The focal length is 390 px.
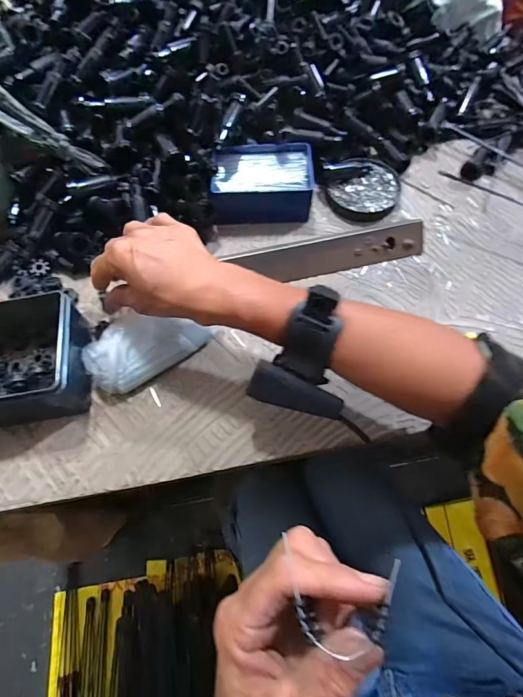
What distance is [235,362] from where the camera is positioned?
1.210 ft

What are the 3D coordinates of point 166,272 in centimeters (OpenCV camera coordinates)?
(-7.1, -5.6, 28.0)

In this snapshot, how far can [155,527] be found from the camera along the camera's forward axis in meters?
1.094

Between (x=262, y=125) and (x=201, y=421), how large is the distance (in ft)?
1.102

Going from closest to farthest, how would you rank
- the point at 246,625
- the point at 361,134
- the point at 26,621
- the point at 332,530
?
the point at 246,625, the point at 361,134, the point at 332,530, the point at 26,621

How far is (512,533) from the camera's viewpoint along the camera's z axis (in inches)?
9.19

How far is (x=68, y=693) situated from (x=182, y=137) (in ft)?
3.868

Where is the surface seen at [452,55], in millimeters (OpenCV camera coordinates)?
(256, -394, 513)

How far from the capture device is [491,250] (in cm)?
43.2

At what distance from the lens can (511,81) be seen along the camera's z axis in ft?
1.661

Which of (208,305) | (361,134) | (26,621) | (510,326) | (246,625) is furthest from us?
(26,621)

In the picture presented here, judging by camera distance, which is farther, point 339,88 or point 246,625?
point 339,88

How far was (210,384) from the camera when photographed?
1.181 ft

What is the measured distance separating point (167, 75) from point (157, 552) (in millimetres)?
1114

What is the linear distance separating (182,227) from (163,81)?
8.42 inches

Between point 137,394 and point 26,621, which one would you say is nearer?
point 137,394

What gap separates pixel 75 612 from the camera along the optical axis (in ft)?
3.146

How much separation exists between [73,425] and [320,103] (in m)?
0.441

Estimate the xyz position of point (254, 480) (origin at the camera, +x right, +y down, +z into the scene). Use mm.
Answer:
(-11, 192, 578)

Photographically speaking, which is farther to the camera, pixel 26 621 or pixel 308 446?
pixel 26 621

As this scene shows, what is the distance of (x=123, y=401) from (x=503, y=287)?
1.316ft

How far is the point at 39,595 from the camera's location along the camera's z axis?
38.13 inches

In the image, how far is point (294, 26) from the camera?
45.8 centimetres
